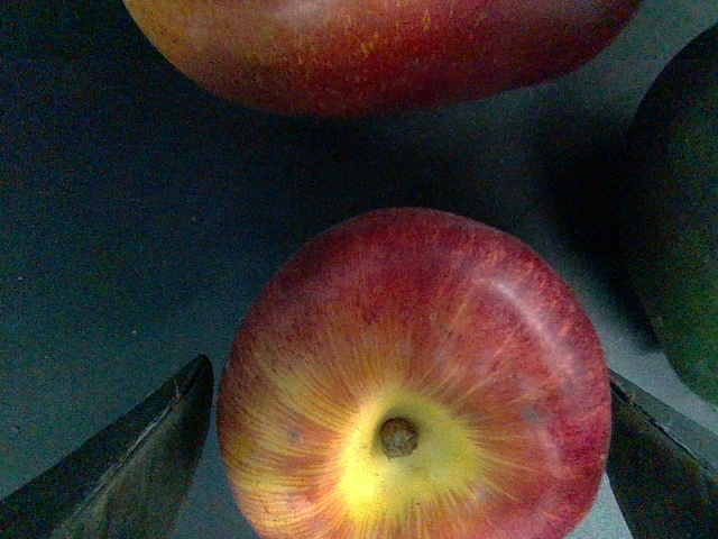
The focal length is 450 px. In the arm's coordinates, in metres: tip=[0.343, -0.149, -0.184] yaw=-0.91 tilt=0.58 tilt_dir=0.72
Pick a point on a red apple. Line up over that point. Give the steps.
Red apple: pixel (450, 325)
Going straight down, the gripper lands at: (394, 375)
Offset right in the image ≈ 0.007 m
Offset up in the image ≈ 0.014 m
Image right, in the arm's axes = (cos(yaw), sin(yaw)) = (cos(-0.91), sin(-0.91)) = (0.614, -0.790)
Image up, in the arm's axes = (-sin(yaw), cos(yaw)) = (0.790, 0.614)
Move = offset right * image right + offset up * image up = 0.007 * (0.614, -0.790) + 0.014 * (0.790, 0.614) = (0.015, 0.003) m
New position = tip + move = (0.343, -0.149) + (0.015, 0.003) = (0.358, -0.146) m
Distance to move = sqrt(0.015^2 + 0.003^2) = 0.015 m
Already lined up (within 0.02 m)? 0.015 < 0.02, so yes
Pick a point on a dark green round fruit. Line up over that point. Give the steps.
Dark green round fruit: pixel (684, 225)
Going straight down, the gripper lands at: (394, 375)
Offset right in the image ≈ 0.054 m
Offset up in the image ≈ 0.032 m
Image right, in the arm's axes = (cos(yaw), sin(yaw)) = (cos(-0.91), sin(-0.91)) = (0.614, -0.790)
Image up, in the arm's axes = (-sin(yaw), cos(yaw)) = (0.790, 0.614)
Move = offset right * image right + offset up * image up = 0.054 * (0.614, -0.790) + 0.032 * (0.790, 0.614) = (0.058, -0.023) m
New position = tip + move = (0.343, -0.149) + (0.058, -0.023) = (0.401, -0.172) m
Distance to move = sqrt(0.058^2 + (-0.023)^2) = 0.062 m
Already lined up (within 0.02 m)? 0.062 >= 0.02, so no
